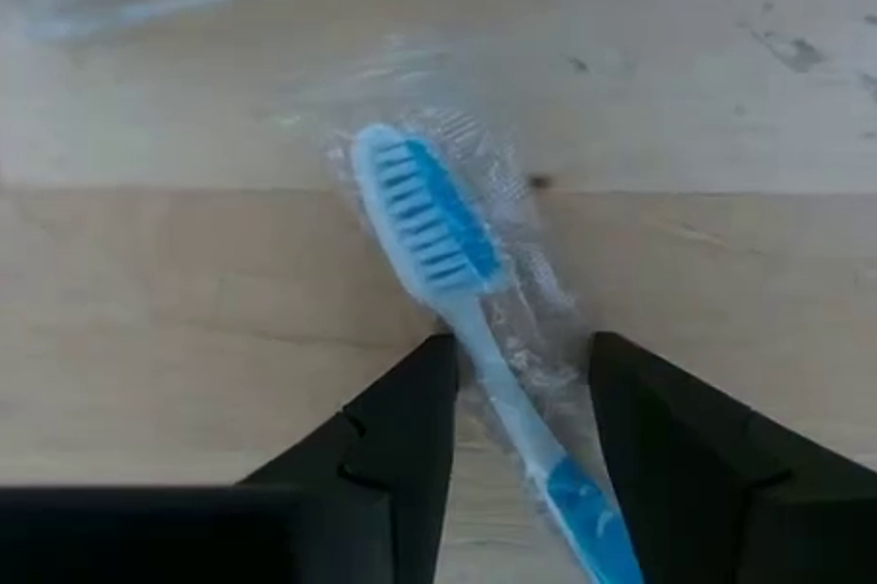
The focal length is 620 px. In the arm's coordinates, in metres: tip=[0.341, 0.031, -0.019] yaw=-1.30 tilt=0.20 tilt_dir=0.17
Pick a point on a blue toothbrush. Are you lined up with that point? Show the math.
Blue toothbrush: pixel (426, 230)
Where the gripper would land: (518, 353)
Error right in the picture ≈ -0.015 m
Error up in the picture ≈ 0.023 m
Picture right, in the arm's axes = (cos(yaw), sin(yaw)) = (cos(-1.30), sin(-1.30)) = (0.267, -0.964)
Picture up, in the arm's axes = (-sin(yaw), cos(yaw)) = (0.964, 0.267)
Move = error right * picture right + error up * picture up = -0.015 * (0.267, -0.964) + 0.023 * (0.964, 0.267) = (0.018, 0.021) m
New position = tip + move = (0.341, 0.031) + (0.018, 0.021) = (0.359, 0.052) m
Length of the move = sqrt(0.018^2 + 0.021^2) = 0.028 m
Lined up (within 0.02 m)? 0.028 >= 0.02, so no
